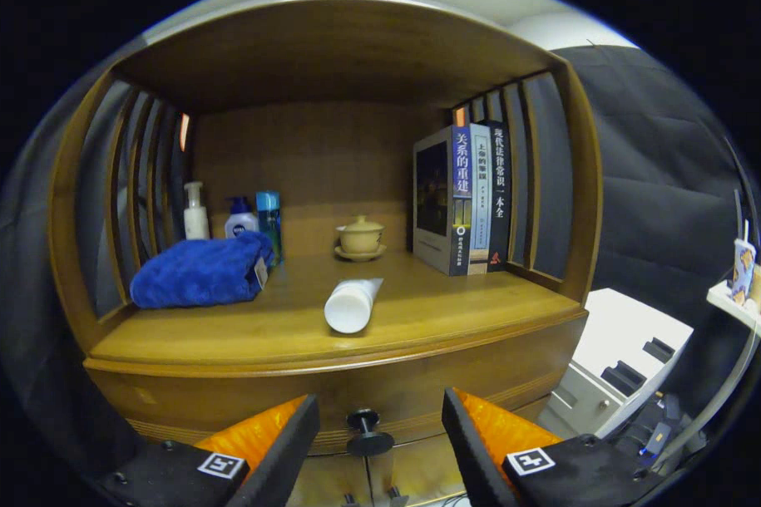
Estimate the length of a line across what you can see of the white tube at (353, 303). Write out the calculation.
Real span ≈ 3.7 cm
Edges: (329, 296), (372, 309)
Span in pixels = sqrt((372 - 329)^2 + (309 - 296)^2) = 45 px
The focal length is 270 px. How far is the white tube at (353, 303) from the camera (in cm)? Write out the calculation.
Depth = focal length * real span / span in pixels = 270 * 3.7 / 45 = 22.2 cm
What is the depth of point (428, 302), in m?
0.30
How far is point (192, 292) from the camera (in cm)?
25.6
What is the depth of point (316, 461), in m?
0.22
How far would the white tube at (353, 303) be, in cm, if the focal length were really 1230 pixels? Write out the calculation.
Depth = focal length * real span / span in pixels = 1230 * 3.7 / 45 = 101.1 cm
